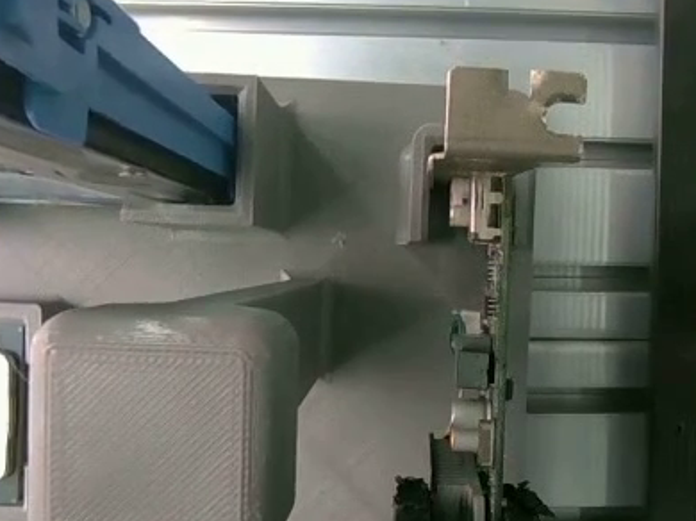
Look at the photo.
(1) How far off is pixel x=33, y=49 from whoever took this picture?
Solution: 83 mm
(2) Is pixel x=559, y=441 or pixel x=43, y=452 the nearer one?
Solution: pixel x=43, y=452
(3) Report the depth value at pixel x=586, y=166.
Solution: 217 mm
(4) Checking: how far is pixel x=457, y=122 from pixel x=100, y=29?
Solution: 51 mm
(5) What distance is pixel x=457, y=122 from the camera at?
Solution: 97 mm
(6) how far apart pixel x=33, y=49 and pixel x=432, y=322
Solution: 153 mm
